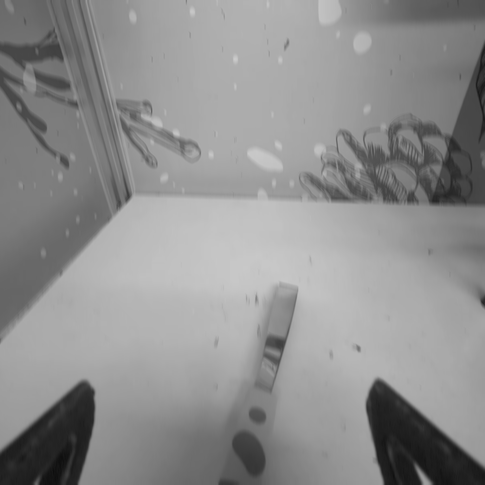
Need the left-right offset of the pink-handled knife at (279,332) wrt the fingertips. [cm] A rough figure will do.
I'd say 5 centimeters right.

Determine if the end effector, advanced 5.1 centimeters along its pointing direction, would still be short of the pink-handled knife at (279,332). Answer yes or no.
yes

